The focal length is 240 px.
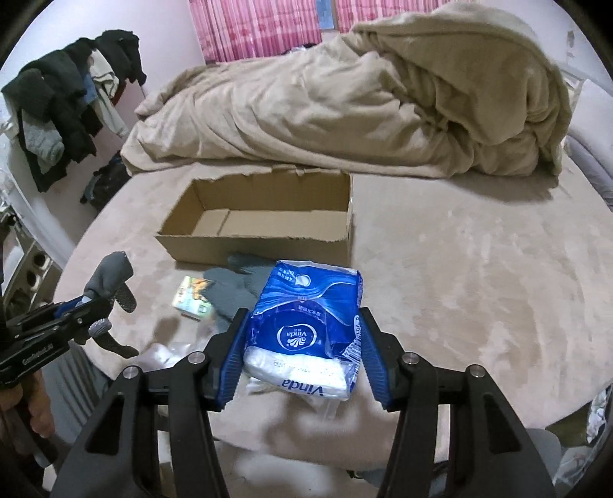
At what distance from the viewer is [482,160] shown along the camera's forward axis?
36.0cm

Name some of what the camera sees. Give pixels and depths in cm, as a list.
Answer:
- beige bed (479, 268): 25.3 cm
- cardboard box (261, 245): 24.8 cm

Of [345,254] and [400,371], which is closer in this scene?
[400,371]

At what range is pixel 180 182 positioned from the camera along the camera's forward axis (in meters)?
0.495

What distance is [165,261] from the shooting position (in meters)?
0.332

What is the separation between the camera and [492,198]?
33.8 centimetres

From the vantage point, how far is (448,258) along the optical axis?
10.74 inches

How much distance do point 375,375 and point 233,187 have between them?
1.097 feet

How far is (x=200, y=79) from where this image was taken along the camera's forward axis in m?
0.583

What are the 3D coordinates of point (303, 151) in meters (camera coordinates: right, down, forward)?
(0.001, -0.190, 0.421)

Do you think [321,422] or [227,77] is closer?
[321,422]

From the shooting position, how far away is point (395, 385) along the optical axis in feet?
0.207

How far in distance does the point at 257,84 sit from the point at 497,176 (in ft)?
1.936

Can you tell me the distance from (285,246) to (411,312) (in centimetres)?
15.6

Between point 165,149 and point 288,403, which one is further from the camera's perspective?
point 165,149

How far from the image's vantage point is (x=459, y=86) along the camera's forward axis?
0.252 meters

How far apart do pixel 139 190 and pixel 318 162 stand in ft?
1.606

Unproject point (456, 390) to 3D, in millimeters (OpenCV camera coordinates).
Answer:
(53, 48, 58)
